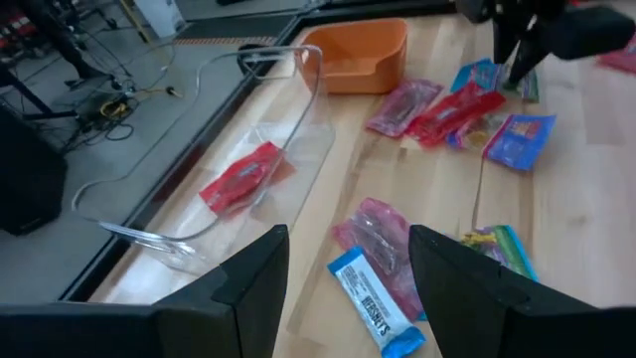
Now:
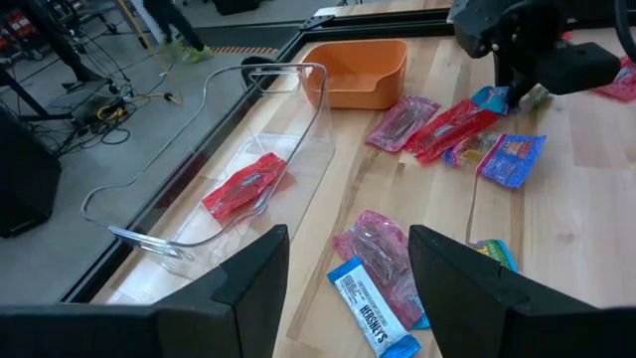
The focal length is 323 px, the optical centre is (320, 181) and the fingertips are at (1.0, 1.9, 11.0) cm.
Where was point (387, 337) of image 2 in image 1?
[390, 329]
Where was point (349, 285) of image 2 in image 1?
[350, 276]
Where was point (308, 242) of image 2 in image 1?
[307, 233]
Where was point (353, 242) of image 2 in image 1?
[354, 231]
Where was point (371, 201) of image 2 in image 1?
[372, 188]
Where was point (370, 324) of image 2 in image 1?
[372, 316]
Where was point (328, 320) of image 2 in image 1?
[329, 313]
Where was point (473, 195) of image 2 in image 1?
[479, 179]
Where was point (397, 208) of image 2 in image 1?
[399, 195]
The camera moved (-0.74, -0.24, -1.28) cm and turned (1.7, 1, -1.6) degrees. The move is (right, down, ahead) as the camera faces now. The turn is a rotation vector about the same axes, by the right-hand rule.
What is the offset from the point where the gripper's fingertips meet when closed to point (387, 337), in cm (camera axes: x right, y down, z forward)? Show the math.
Same point in image 1: (390, 329)
Lens distortion: small
Corrected for the turn = (390, 329) rotated by (-1.7, -1, 1.6) degrees = (381, 342)
Disparity in x = 381 - 387 = -6 px, too small to triangulate
Estimated depth ~ 24.2 cm
Right of the camera = (x - centre x) * depth / focal length = (387 - 320) * 24.2 / 323 = 5.0 cm
Down from the camera = (y - centre y) * depth / focal length = (337 - 181) * 24.2 / 323 = 11.7 cm
From the fingertips = (right, down, depth) - fingertips = (5.0, 11.7, 24.2) - (1.0, 1.9, 11.0) = (4.0, 9.8, 13.2) cm
If I closed now, would that point be between the fingertips? no
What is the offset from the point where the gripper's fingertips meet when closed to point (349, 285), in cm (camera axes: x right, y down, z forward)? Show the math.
Same point in image 1: (350, 276)
Lens distortion: small
Corrected for the turn = (350, 276) rotated by (-1.7, -1, 1.6) degrees = (342, 287)
Disparity in x = 342 - 349 = -7 px, too small to triangulate
Estimated depth ~ 28.1 cm
Right of the camera = (x - centre x) * depth / focal length = (349 - 320) * 28.1 / 323 = 2.5 cm
Down from the camera = (y - centre y) * depth / focal length = (285 - 181) * 28.1 / 323 = 9.0 cm
From the fingertips = (right, down, depth) - fingertips = (2.5, 9.0, 28.1) - (1.0, 1.9, 11.0) = (1.5, 7.1, 17.1) cm
If I closed now, would that point be between the fingertips? no
